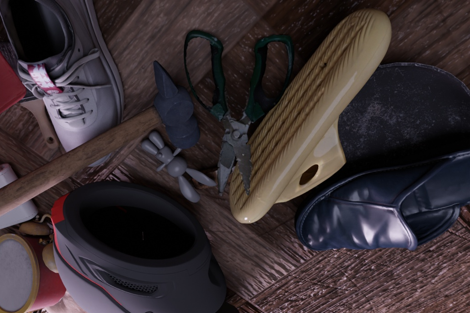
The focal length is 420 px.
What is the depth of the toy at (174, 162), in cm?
55.7
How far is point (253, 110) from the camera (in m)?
0.459
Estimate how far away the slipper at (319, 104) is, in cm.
46.0
